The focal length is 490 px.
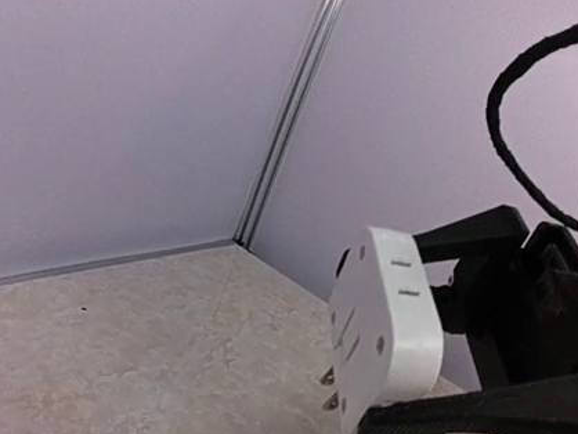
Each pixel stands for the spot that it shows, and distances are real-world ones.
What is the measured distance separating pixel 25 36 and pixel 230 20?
352 mm

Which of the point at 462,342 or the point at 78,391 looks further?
the point at 462,342

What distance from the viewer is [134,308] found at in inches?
25.82

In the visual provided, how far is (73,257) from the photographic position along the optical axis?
0.715 meters

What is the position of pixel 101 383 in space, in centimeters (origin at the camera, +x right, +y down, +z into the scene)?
(-20.8, 18.0, 49.1)

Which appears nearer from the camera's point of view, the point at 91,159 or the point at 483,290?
the point at 483,290

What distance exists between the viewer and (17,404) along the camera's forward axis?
412mm

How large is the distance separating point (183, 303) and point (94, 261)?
165 mm

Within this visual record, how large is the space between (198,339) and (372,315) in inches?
21.30

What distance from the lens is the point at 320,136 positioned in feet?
3.229

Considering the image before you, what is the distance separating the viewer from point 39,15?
501 mm

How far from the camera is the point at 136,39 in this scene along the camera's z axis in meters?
0.636

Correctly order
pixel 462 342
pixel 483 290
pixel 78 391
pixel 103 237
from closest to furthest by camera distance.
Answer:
pixel 483 290 → pixel 78 391 → pixel 103 237 → pixel 462 342

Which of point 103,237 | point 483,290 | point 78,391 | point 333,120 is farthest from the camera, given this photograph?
point 333,120

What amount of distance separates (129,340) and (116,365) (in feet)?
0.179

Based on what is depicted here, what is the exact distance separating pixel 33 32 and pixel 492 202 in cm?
74.7

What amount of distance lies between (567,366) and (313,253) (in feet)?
2.844

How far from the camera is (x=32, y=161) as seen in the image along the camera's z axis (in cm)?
58.6

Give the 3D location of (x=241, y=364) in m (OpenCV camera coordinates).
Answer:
(-0.064, 0.193, 0.624)

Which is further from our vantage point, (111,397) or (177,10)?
(177,10)

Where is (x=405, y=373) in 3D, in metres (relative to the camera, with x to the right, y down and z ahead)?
(0.031, 0.042, 0.124)

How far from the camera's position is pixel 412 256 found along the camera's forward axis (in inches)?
5.95

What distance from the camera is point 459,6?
2.652 ft
